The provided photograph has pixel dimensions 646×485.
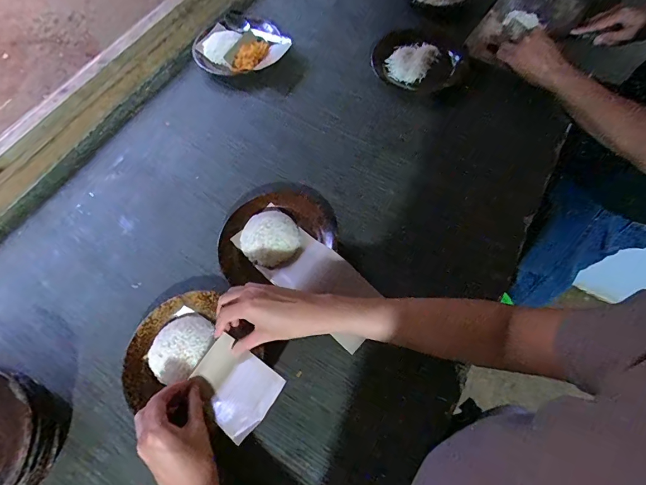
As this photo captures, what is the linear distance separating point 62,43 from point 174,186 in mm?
2285

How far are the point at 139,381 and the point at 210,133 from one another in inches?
17.85

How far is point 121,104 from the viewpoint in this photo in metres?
0.77

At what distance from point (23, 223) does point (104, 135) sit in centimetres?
21.5

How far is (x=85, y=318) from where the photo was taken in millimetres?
588

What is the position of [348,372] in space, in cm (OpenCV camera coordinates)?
(3.6, 18.2, 53.2)

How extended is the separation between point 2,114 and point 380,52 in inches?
87.85

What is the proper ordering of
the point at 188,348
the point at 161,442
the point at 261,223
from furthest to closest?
1. the point at 261,223
2. the point at 188,348
3. the point at 161,442

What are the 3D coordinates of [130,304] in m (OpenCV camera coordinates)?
(-0.299, 0.096, 0.592)

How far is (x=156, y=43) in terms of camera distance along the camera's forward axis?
2.622 feet

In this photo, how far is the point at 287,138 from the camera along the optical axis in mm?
729

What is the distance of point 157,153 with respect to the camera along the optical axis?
28.29 inches

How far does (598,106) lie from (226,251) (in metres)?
0.63

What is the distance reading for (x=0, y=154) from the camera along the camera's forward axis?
64.5cm

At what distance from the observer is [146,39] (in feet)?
2.56

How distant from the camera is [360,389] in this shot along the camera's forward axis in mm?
524

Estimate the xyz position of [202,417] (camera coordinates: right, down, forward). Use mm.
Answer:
(-154, 223, 485)

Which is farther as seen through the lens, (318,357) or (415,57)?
(415,57)

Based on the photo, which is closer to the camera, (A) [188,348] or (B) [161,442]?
(B) [161,442]

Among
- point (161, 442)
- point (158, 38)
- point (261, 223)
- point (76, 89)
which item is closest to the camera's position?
point (161, 442)

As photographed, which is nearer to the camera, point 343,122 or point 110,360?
point 110,360

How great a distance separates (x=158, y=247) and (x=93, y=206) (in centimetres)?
16.0

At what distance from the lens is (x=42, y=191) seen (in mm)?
695
